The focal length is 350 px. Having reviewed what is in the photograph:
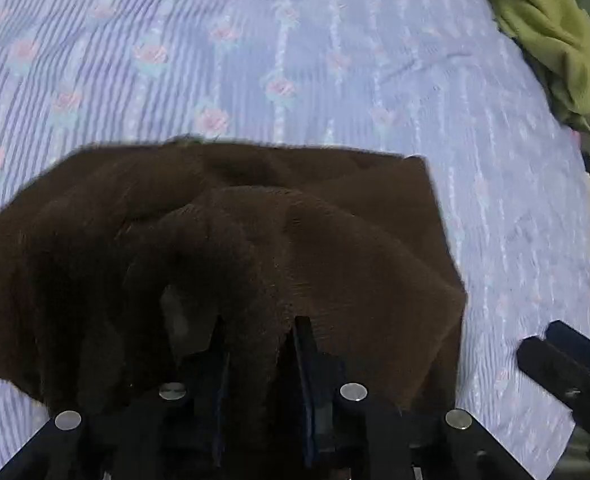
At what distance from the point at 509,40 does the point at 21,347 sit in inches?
32.57

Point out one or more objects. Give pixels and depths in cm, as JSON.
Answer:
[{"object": "lilac flowered bedsheet", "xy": [166, 24], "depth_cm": 21.2}, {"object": "dark brown pants", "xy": [244, 262], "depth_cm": 9.3}]

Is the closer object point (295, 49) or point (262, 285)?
point (262, 285)

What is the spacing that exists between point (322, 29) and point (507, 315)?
370 mm

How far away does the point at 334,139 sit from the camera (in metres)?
0.265

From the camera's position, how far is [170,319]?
0.097m

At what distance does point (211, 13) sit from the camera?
0.231 m

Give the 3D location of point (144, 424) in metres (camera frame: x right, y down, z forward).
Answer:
(-0.031, 0.039, 0.061)

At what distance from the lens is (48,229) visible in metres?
0.092

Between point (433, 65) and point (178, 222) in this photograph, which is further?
point (433, 65)

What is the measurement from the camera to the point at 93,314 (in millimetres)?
101

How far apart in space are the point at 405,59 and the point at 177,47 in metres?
0.242

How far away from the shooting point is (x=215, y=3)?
0.234m

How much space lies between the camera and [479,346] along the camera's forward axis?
32.3 cm

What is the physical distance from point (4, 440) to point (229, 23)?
351mm

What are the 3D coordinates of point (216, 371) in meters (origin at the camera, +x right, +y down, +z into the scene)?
(-0.019, 0.033, 0.081)

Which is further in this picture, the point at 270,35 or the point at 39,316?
the point at 270,35

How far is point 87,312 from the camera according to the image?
0.331 feet
